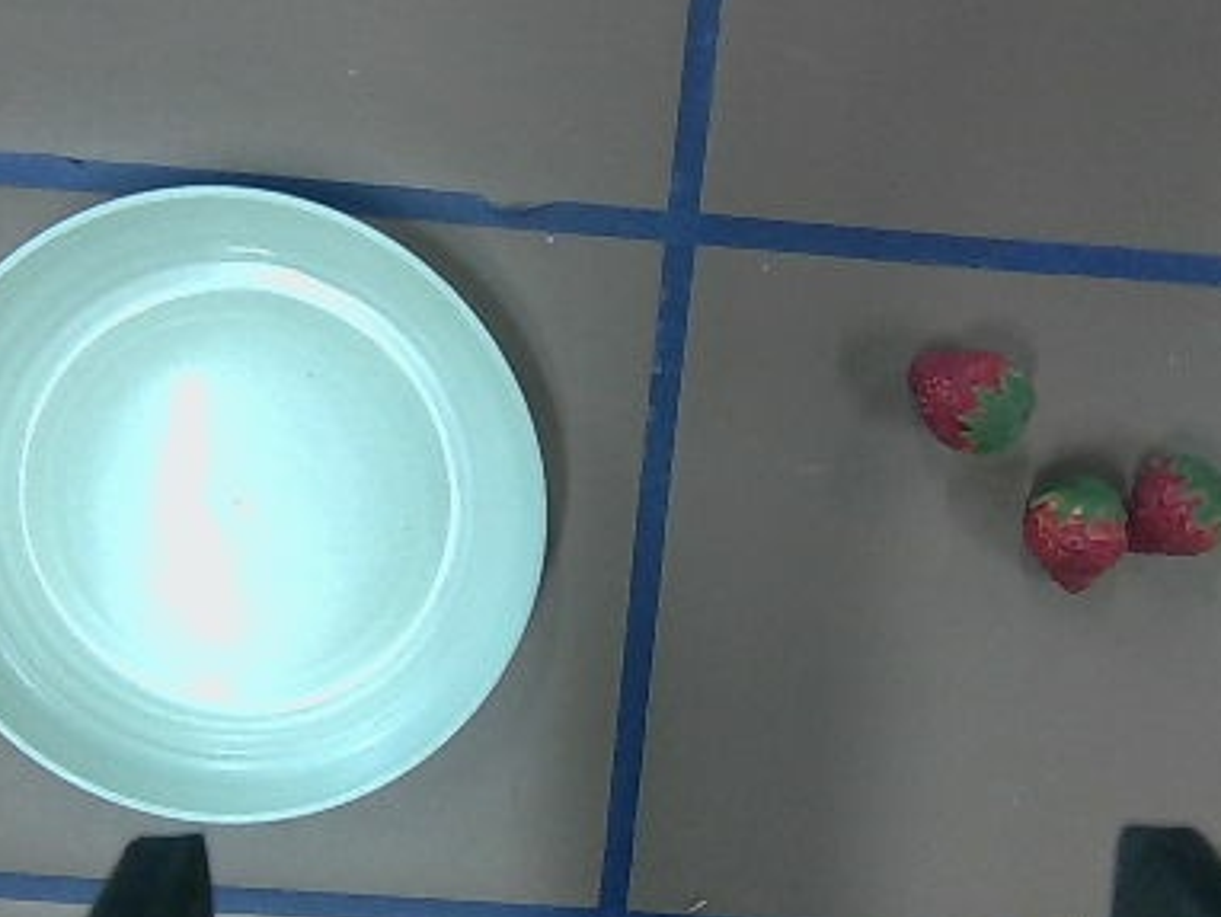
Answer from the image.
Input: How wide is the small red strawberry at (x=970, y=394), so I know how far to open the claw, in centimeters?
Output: It measures about 4 centimeters.
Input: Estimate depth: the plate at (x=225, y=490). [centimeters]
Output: The camera is 47 centimeters from the plate at (x=225, y=490).
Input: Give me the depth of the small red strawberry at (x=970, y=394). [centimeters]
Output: Roughly 46 centimeters from the viewpoint.
